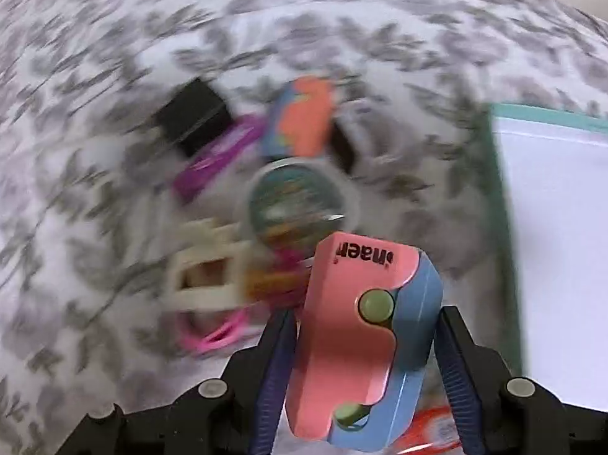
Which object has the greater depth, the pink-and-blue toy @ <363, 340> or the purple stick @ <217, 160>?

I think the purple stick.

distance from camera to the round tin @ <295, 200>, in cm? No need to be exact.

Estimated at 22 centimeters.

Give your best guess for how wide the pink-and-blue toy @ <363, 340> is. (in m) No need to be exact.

Maybe 0.04 meters.

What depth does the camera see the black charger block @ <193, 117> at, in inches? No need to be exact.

Looks like 9 inches.

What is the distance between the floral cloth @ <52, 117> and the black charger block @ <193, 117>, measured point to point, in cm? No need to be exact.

The distance is about 18 centimeters.

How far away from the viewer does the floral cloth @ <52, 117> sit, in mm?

261 millimeters from the camera.

